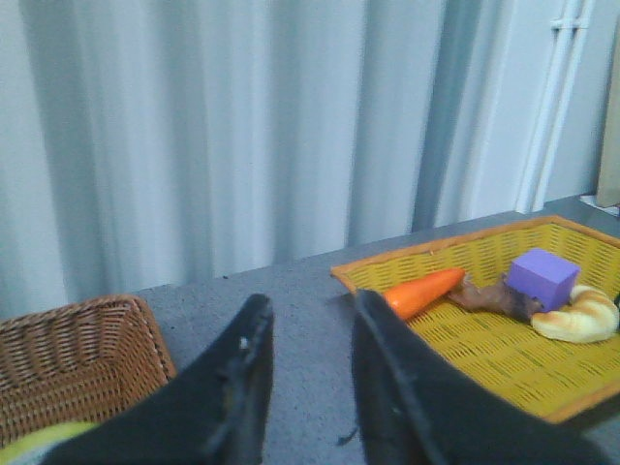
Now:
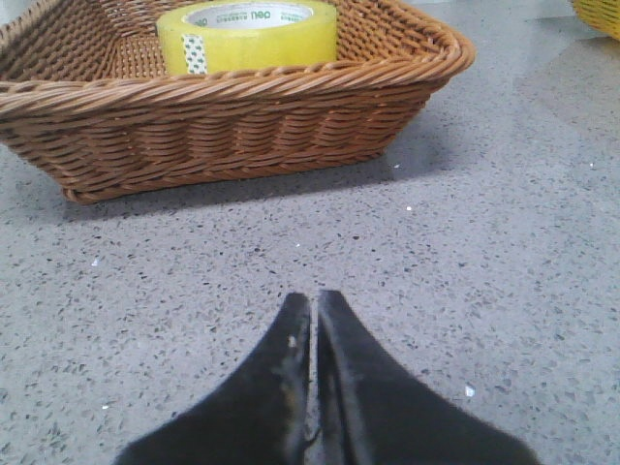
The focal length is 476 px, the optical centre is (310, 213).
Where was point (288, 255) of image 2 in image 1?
out of view
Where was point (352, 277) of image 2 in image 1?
out of view
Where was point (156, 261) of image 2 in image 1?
out of view
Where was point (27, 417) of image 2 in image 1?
out of view
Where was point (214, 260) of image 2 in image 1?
out of view
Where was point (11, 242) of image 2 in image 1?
out of view
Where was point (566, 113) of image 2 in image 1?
out of view
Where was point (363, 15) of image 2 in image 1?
hidden
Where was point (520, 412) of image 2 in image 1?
out of view
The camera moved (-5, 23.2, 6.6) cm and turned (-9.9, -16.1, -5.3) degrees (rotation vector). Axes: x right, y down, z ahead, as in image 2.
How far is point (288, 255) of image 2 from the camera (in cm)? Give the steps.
Match in image 1: out of view, so can't triangulate
Estimated depth: about 20.7 cm
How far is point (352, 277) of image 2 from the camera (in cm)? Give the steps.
Match in image 1: out of view, so can't triangulate
Estimated depth: about 19.6 cm
